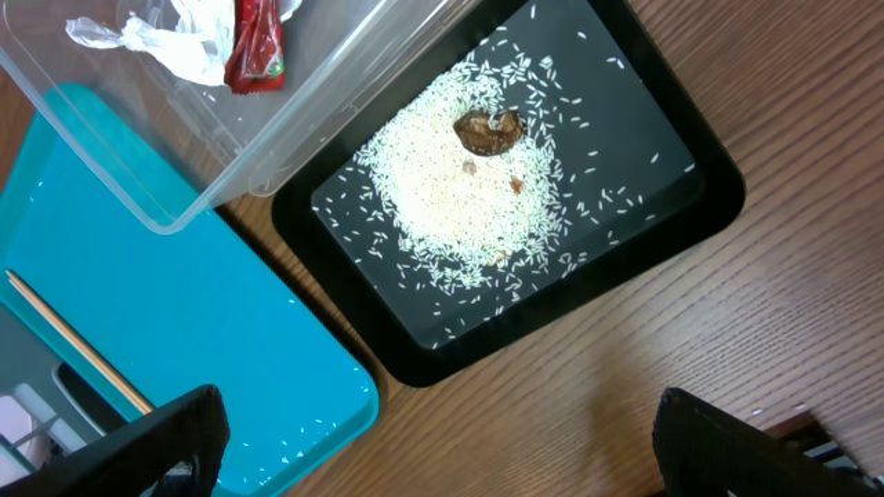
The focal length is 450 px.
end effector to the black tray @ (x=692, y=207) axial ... 20.2 centimeters.
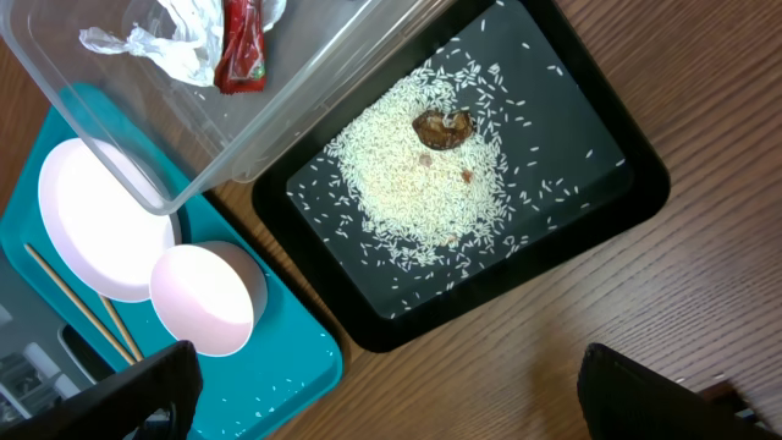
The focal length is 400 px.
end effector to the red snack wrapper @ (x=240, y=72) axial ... 26.6 centimeters.
